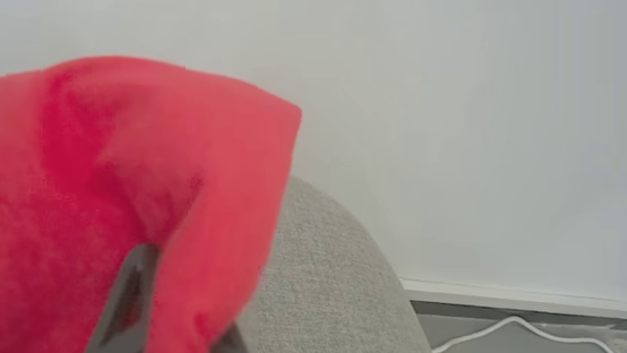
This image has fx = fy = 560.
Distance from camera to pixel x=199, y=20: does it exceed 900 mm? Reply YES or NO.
NO
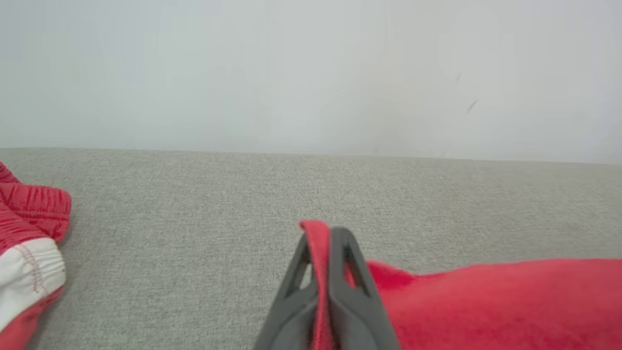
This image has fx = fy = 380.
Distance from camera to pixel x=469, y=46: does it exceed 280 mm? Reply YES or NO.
YES
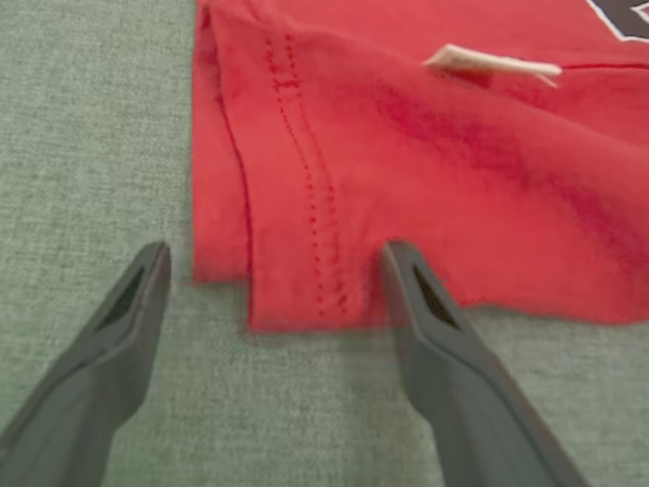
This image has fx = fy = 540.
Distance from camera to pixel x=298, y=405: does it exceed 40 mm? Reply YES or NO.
YES
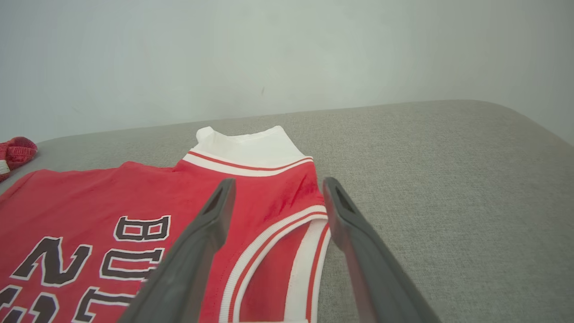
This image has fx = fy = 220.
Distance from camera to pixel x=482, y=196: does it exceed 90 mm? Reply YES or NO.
YES
